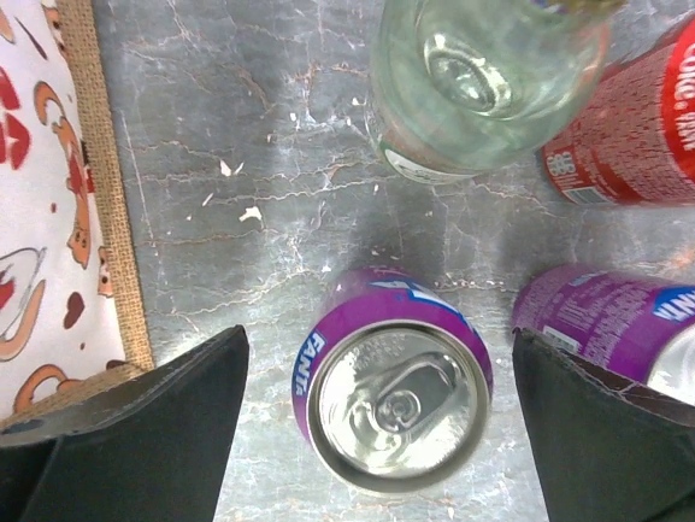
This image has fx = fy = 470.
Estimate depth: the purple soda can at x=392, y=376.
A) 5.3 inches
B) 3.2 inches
A
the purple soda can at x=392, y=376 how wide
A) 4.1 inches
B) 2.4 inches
B
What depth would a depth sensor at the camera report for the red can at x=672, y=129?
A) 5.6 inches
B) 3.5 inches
A
